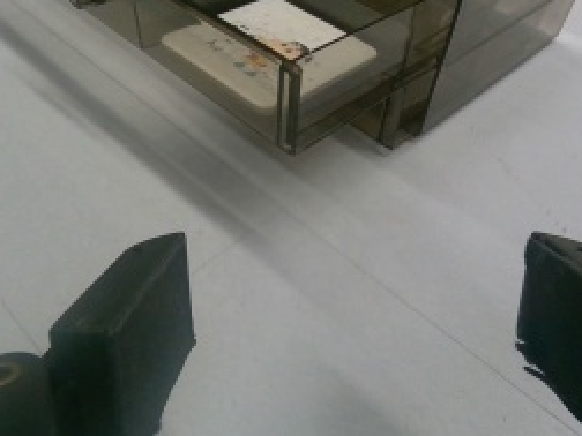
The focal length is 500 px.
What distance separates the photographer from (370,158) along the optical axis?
0.694ft

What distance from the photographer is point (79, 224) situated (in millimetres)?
183

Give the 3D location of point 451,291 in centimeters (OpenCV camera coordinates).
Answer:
(5.5, 2.5, 16.9)

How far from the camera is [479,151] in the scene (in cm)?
21.8

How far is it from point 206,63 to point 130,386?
11.9 cm

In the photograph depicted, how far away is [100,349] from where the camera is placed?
0.066 meters

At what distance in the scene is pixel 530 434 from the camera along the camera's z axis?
0.139m

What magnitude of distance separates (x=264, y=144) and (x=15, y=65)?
131mm

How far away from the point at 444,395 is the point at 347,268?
0.171 ft

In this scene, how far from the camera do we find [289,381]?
0.484 feet

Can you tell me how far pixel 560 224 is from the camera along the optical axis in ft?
0.630

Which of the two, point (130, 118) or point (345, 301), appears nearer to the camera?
point (345, 301)

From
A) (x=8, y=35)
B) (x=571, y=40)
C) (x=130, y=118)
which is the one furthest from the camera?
(x=571, y=40)

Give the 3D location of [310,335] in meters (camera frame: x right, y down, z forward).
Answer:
(0.006, 0.037, 0.157)

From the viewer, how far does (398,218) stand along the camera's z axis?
190mm

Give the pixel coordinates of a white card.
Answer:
(278, 35)

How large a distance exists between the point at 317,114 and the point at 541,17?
0.159 m

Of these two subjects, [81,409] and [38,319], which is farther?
[38,319]
